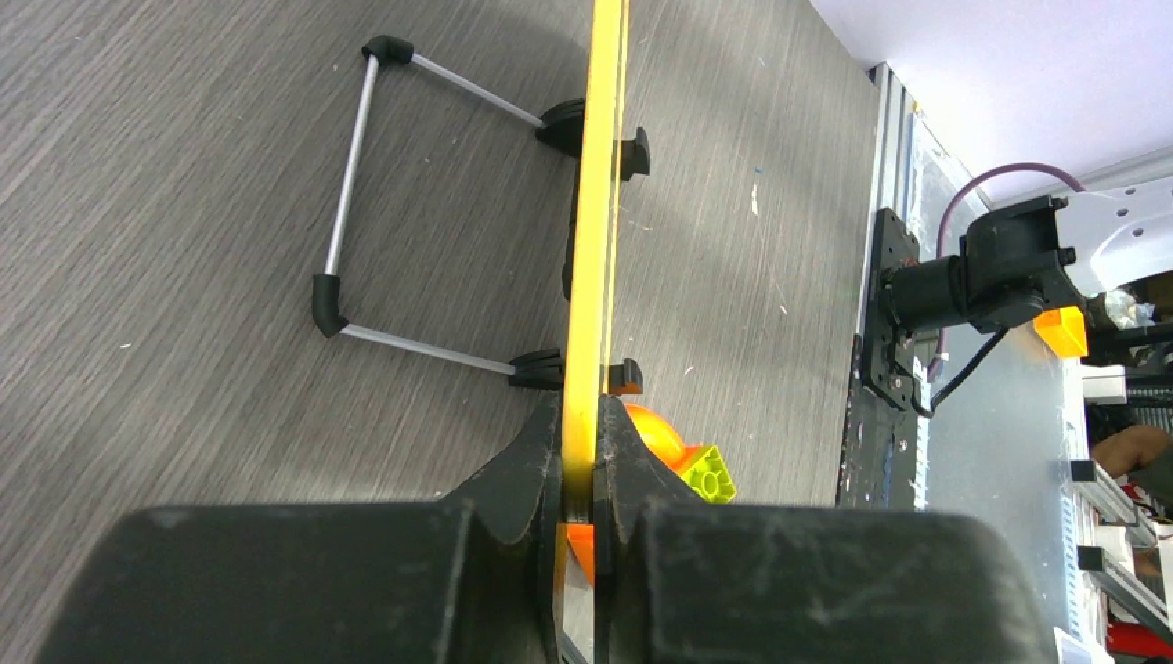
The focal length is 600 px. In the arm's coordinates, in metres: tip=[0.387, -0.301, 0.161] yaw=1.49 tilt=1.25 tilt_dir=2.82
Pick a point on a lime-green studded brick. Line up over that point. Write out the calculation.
Lime-green studded brick: at (702, 471)
Going straight down, the gripper lands at: (392, 455)
Offset right in the image ≈ 0.165 m
Offset up in the image ≈ -0.001 m
Image right, in the arm's axes = (cos(yaw), sin(yaw)) = (cos(1.49), sin(1.49)) = (0.081, 0.997)
Image up, in the arm's axes = (-sin(yaw), cos(yaw)) = (-0.997, 0.081)
Move = offset right × image right + offset up × image up = 0.165 × (0.081, 0.997) + (-0.001) × (-0.997, 0.081) = (0.014, 0.164) m
Goal = tip + move = (0.387, -0.301) + (0.014, 0.164) = (0.401, -0.137) m
Distance to move = √(0.014² + 0.164²) = 0.165 m
Already lined up (within 0.02 m)? 0.165 ≥ 0.02, so no
